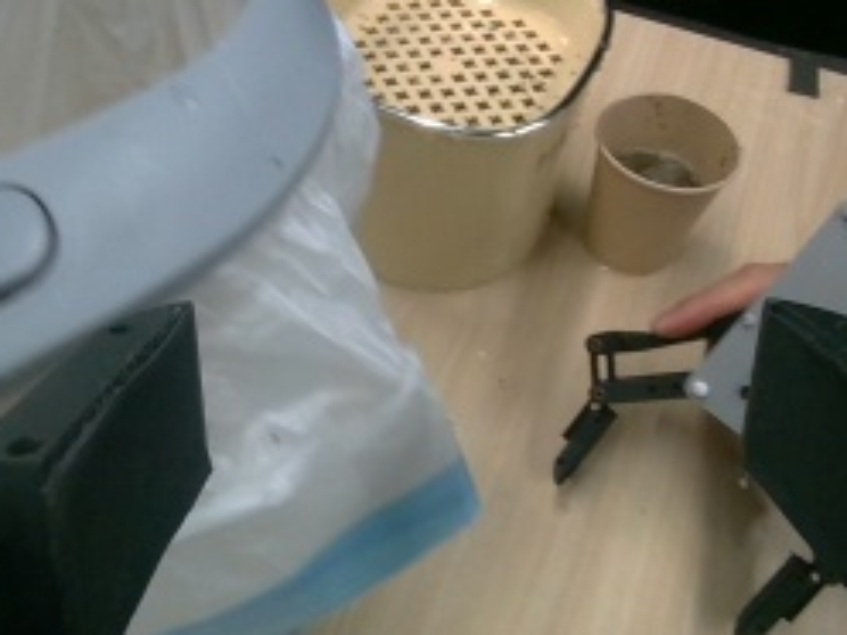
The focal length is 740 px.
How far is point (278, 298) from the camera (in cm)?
13.4
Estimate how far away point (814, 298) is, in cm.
24.3
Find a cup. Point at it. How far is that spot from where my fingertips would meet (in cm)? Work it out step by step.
Where the fingertips would meet: at (466, 346), depth ~ 11.4 cm
Cup: at (667, 155), depth ~ 41.6 cm
Ahead = object depth - fingertip depth = 41.6 - 11.4 = 30.2 cm
Right of the fingertips ~ 13.9 cm
Down from the fingertips ~ -8.8 cm
Straight-line distance = sqrt(ahead**2 + right**2 + down**2) = sqrt(30.2**2 + 13.9**2 + (-8.8)**2) = 34.4 cm
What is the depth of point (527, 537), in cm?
34.0
